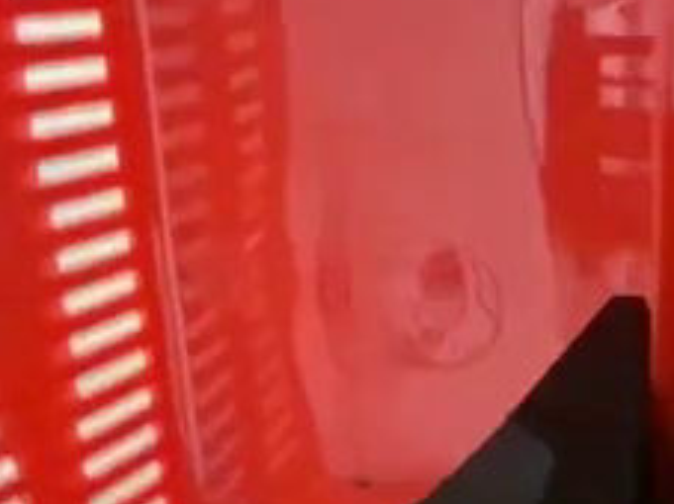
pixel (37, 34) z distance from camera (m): 0.17
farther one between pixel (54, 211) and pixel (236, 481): pixel (236, 481)
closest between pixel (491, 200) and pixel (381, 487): pixel (491, 200)
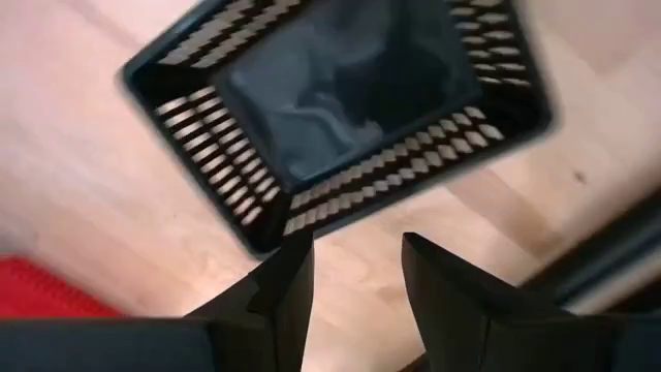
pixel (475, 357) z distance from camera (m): 0.07
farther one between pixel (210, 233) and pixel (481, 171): pixel (210, 233)
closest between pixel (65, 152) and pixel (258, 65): pixel (258, 65)
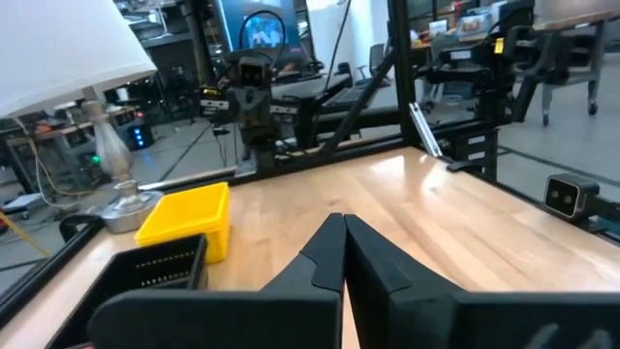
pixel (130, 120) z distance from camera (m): 5.30
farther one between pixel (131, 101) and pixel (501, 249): pixel (131, 101)
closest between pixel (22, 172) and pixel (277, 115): pixel (277, 115)
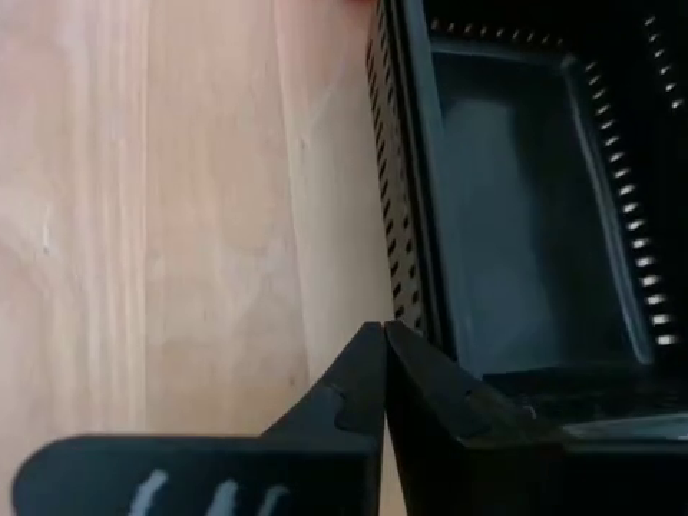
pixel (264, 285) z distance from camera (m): 0.14
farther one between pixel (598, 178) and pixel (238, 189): pixel (598, 178)
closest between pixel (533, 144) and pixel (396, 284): pixel (396, 284)
